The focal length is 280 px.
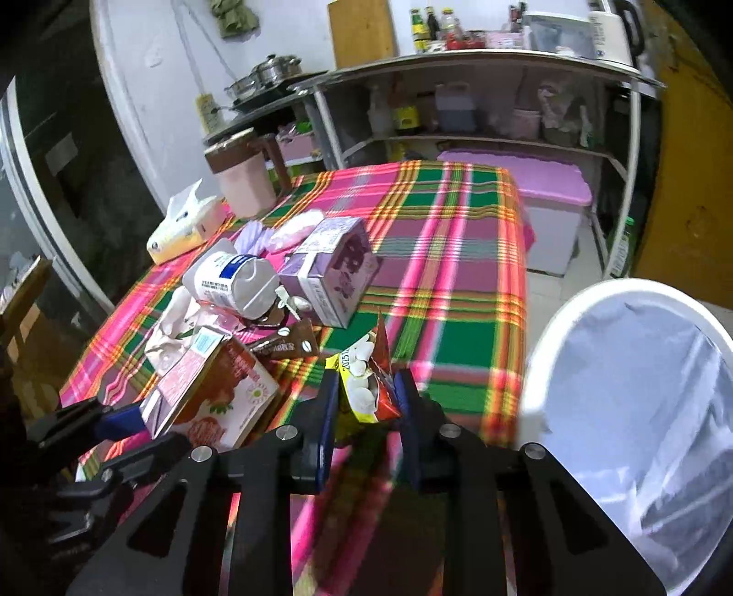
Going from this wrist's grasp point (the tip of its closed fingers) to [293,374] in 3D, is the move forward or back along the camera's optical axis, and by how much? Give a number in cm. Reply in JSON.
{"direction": "forward", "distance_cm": 5.6}

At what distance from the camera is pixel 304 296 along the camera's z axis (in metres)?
0.185

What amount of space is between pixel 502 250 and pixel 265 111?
3.627 ft

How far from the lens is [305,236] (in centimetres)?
30.0

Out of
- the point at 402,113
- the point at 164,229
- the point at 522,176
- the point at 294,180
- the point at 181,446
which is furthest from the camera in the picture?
the point at 402,113

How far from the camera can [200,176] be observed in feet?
3.782

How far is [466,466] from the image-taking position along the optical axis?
0.061 meters

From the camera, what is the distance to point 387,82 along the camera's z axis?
86.7 centimetres

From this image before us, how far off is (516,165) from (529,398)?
93.0 cm

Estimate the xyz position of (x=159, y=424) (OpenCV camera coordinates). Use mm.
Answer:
(-101, 57, 103)

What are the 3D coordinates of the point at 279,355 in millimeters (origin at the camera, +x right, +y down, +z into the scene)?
(-61, 33, 193)

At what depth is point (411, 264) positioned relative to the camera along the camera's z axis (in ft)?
0.763

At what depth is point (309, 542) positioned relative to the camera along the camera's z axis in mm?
105

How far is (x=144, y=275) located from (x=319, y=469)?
1.770 feet

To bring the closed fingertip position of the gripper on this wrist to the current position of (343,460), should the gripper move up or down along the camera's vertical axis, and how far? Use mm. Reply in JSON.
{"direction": "down", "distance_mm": 45}

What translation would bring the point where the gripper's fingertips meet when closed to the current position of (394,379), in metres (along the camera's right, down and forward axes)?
(0.012, -0.006, -0.012)

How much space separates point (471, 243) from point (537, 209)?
24.83 inches

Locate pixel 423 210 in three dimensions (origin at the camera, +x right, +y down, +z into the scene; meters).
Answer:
(0.065, -0.107, 0.291)

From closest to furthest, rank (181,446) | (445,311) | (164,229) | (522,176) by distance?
(181,446) → (445,311) → (164,229) → (522,176)

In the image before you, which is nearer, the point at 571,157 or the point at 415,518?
the point at 415,518

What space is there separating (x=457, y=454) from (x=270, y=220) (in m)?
0.394

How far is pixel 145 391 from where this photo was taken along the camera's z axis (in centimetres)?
20.5

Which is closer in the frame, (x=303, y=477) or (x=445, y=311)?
(x=303, y=477)

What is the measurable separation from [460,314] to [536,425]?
0.301 feet

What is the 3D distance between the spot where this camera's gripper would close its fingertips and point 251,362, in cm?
6.7

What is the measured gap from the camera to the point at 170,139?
3.065ft

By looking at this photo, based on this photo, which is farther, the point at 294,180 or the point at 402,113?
the point at 402,113
